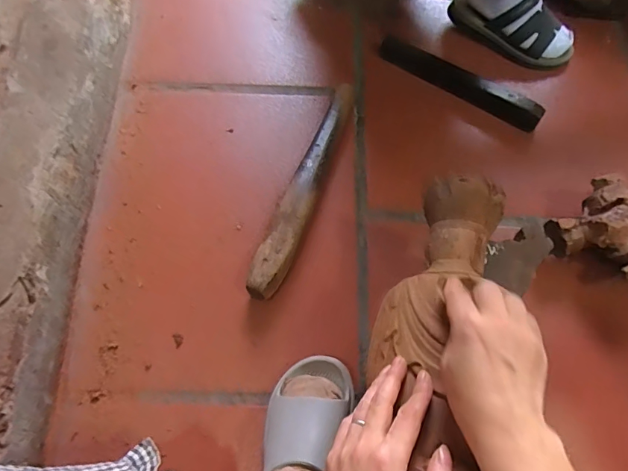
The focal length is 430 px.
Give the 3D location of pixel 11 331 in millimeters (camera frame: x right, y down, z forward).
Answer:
(-342, 109, 492)

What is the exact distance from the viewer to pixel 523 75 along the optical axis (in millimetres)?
803

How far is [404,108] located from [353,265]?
310 millimetres

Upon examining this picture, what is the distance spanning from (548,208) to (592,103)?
249mm

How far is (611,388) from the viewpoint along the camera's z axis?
55.3 centimetres

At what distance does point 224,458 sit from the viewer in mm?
521

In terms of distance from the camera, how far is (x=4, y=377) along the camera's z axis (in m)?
0.473

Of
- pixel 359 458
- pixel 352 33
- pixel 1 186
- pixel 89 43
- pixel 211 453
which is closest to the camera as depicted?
pixel 359 458

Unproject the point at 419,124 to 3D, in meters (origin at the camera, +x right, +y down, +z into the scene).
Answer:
(0.183, -0.192, 0.744)

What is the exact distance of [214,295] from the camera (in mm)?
603

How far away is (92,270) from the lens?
2.048 ft

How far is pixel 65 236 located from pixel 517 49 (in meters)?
0.817

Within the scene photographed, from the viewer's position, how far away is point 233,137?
28.48 inches

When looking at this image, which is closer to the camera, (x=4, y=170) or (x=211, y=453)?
(x=211, y=453)

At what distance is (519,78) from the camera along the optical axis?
801 mm

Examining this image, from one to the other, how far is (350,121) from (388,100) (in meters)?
0.083

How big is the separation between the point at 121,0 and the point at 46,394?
739 mm

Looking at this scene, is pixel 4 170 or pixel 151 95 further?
pixel 151 95

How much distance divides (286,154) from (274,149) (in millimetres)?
22

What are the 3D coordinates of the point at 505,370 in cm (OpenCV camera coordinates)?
(13.5, 9.5, 30.3)

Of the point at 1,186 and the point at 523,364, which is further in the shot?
the point at 1,186

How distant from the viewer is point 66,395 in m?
0.545

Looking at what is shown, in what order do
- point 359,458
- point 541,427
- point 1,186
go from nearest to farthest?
point 541,427 → point 359,458 → point 1,186
